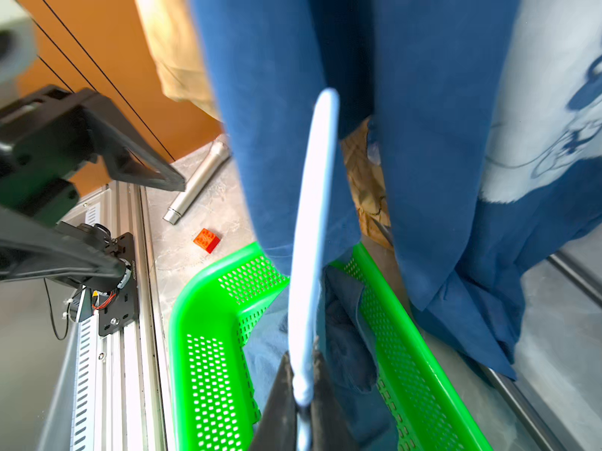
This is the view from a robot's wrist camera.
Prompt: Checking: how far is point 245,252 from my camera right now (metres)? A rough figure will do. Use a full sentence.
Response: Point 245,252 lies at roughly 0.36 metres from the camera.

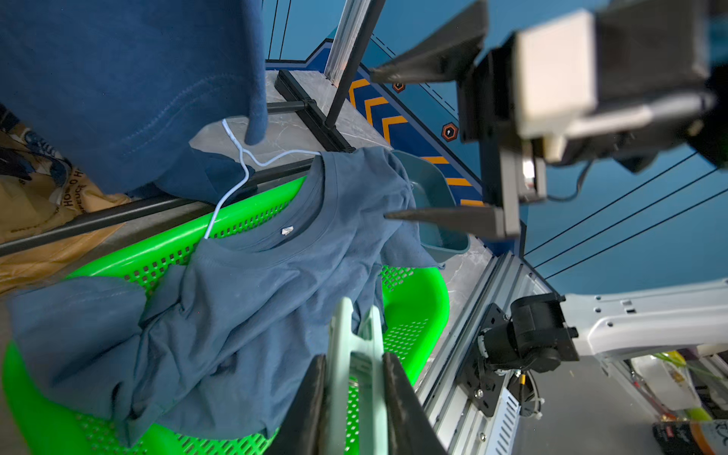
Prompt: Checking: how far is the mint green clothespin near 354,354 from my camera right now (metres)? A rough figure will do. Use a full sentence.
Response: The mint green clothespin near 354,354 lies at roughly 0.10 metres from the camera.

